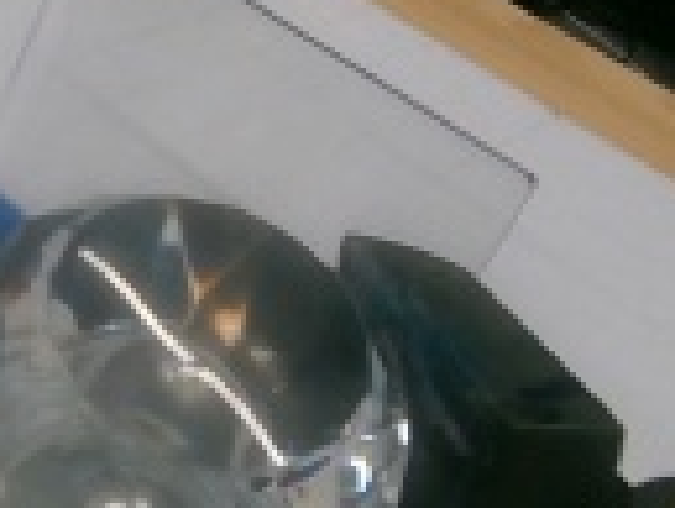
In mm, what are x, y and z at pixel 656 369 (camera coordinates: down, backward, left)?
(34, -362, -89)

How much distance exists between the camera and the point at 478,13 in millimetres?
553

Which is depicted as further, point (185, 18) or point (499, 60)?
point (499, 60)

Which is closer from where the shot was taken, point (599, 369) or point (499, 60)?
point (599, 369)

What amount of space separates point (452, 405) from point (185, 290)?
0.022 m

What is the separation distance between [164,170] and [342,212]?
0.164ft

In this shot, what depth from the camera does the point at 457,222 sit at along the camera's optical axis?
25.8 centimetres

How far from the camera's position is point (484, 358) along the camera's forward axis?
3.49 inches

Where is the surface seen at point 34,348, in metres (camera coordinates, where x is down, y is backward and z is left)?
(0.007, -0.086, 0.023)

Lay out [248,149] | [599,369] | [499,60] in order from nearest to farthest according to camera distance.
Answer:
[248,149], [599,369], [499,60]

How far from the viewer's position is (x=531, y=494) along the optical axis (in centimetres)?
8.2

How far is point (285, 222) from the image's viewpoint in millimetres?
277

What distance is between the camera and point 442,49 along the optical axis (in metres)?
0.480

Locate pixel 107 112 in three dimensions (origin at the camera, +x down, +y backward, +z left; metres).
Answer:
(-0.037, -0.295, 0.060)

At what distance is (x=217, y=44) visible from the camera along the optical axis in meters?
0.282

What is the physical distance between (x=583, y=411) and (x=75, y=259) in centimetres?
3.9

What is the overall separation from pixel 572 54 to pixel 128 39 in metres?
0.298

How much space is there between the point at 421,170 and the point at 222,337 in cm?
17.7

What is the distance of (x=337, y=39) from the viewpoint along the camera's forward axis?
0.465 metres

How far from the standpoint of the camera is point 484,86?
1.530 feet

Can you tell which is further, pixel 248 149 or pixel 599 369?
pixel 599 369

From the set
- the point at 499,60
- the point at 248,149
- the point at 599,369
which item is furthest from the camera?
the point at 499,60

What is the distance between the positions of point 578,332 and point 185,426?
0.292 m
